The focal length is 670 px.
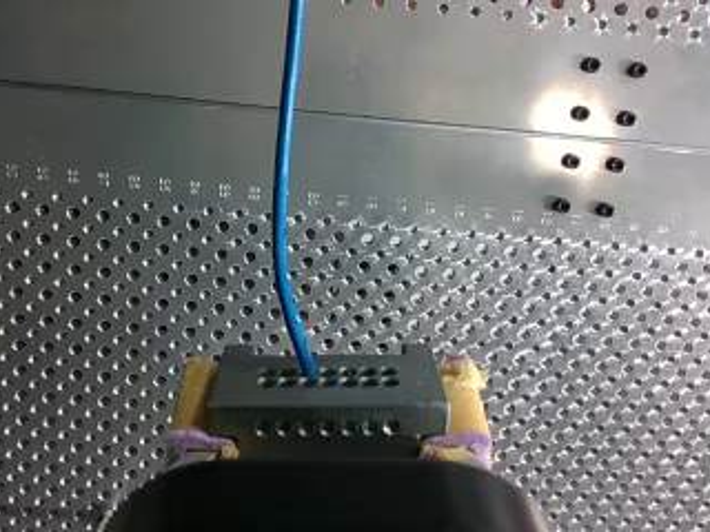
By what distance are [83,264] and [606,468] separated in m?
0.422

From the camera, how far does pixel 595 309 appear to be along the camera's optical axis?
49.1 cm

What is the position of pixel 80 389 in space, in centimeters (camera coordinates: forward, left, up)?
(48.2, 20.2, -9.1)

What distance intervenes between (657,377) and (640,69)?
223 millimetres

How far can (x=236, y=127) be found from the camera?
1.445ft

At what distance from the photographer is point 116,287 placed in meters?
0.465

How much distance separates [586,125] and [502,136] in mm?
56

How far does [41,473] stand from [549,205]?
0.424m

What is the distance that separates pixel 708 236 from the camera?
481 millimetres

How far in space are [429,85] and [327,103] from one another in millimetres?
67

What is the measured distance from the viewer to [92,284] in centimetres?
46.6

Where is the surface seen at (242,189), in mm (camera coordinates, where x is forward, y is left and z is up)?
(452, 76, 52)

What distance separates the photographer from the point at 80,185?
0.444m

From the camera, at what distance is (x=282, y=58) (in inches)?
16.96

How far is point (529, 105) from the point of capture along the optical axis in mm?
449

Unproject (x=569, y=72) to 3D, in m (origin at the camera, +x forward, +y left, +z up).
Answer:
(0.444, -0.138, 0.125)

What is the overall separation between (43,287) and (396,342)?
0.254m

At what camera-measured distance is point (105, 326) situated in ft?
1.556
